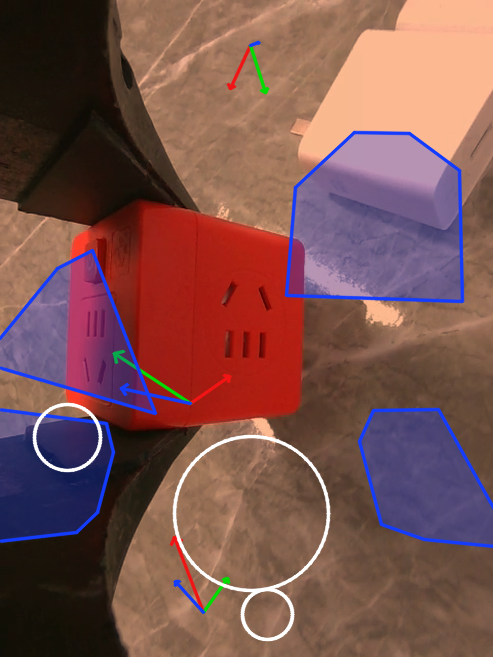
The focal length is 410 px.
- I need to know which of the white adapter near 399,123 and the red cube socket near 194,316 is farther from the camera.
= white adapter
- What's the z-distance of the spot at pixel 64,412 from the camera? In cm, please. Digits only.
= 24.3
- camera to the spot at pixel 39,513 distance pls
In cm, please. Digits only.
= 6.1
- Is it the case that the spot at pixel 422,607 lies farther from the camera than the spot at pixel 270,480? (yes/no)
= No.
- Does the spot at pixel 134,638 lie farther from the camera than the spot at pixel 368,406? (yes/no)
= Yes.
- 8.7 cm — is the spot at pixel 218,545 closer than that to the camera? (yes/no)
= No.
